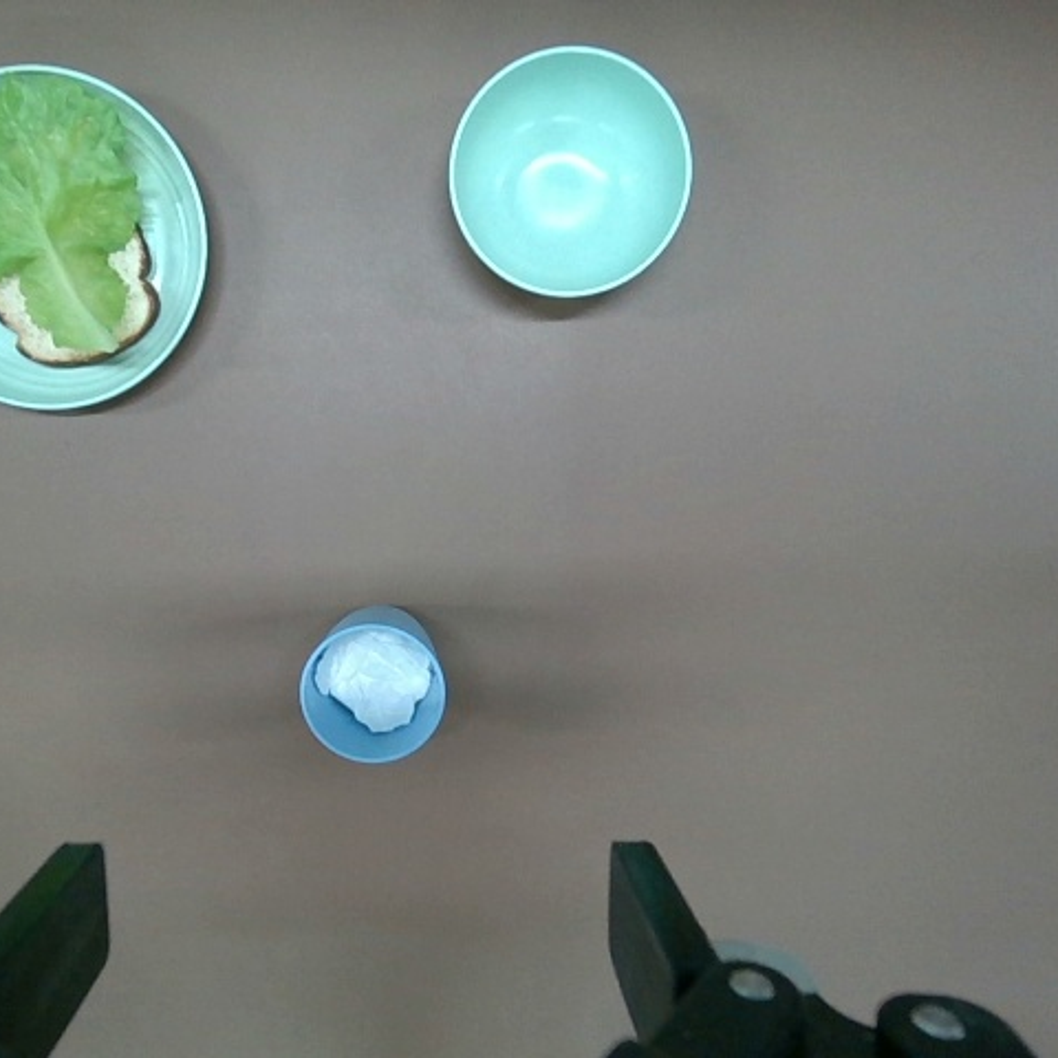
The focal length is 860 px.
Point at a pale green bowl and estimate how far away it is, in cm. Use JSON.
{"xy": [571, 153], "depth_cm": 51.0}
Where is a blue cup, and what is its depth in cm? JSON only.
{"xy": [331, 721], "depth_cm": 49.6}
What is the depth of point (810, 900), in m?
0.589
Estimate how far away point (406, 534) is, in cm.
55.5
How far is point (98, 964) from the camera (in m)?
0.145
